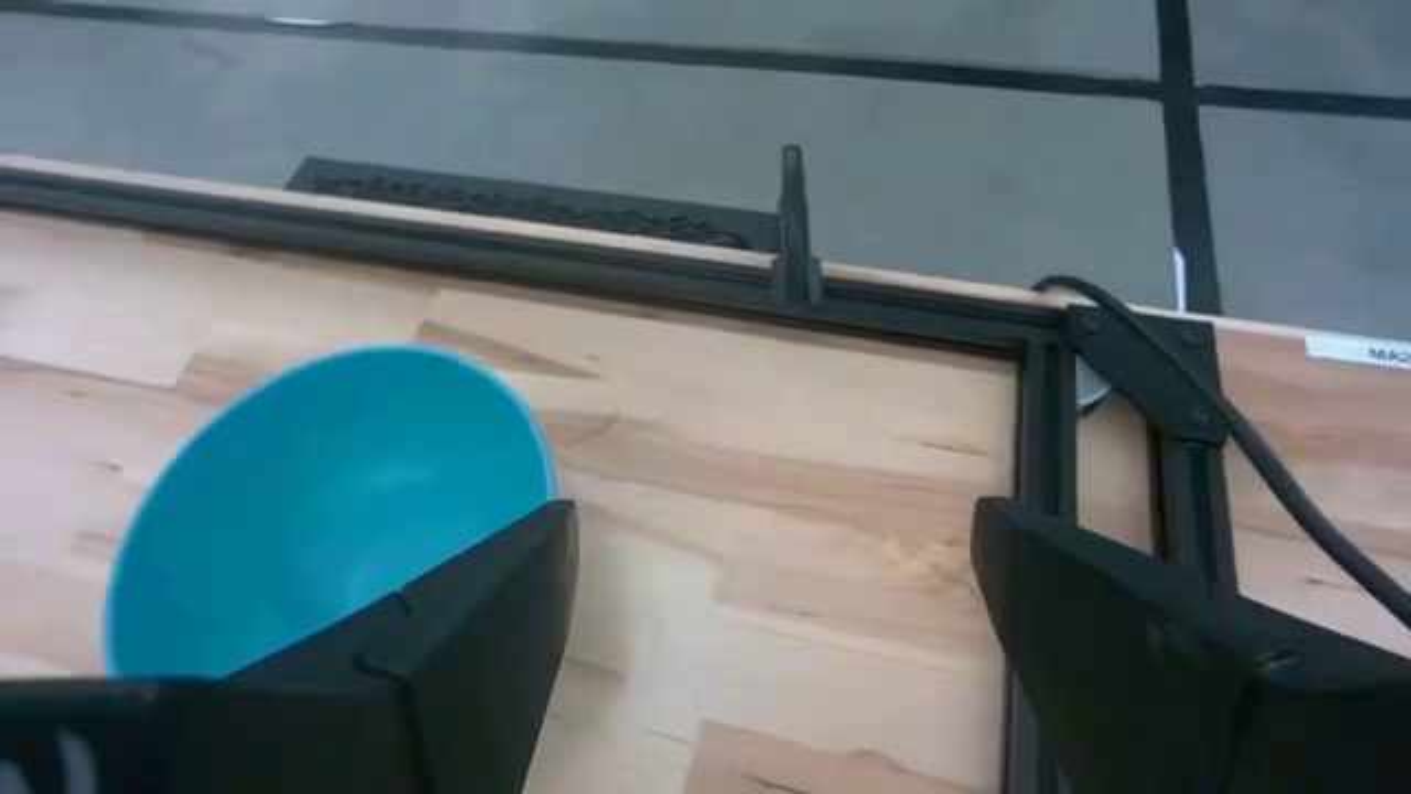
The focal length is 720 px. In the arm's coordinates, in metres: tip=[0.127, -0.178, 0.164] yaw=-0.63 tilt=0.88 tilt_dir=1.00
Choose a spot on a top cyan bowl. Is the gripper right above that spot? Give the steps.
Top cyan bowl: pixel (375, 459)
Spot straight below the gripper: (769, 696)
Offset right in the picture ≈ -0.159 m
Offset up in the picture ≈ 0.087 m
Picture right, in the arm's axes = (cos(yaw), sin(yaw)) = (cos(-0.63), sin(-0.63)) = (0.808, -0.589)
Picture up, in the arm's axes = (-sin(yaw), cos(yaw)) = (0.589, 0.808)
Move = offset right * picture right + offset up * picture up = -0.159 * (0.808, -0.589) + 0.087 * (0.589, 0.808) = (-0.077, 0.164) m
Goal = tip + move = (0.127, -0.178) + (-0.077, 0.164) = (0.050, -0.014) m
Distance to move = sqrt((-0.077)^2 + 0.164^2) = 0.181 m
Lined up (within 0.02 m)? 0.181 >= 0.02, so no
